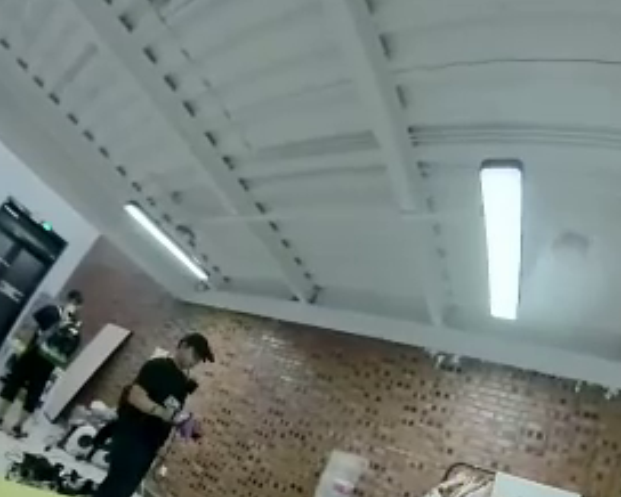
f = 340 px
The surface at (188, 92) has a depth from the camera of 2432 millimetres.
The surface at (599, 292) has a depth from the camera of 2040 millimetres.
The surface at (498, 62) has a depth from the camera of 1482 millimetres.
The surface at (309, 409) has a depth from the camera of 2885 millimetres.
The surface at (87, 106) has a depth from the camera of 2945 millimetres.
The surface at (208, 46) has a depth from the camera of 2077 millimetres.
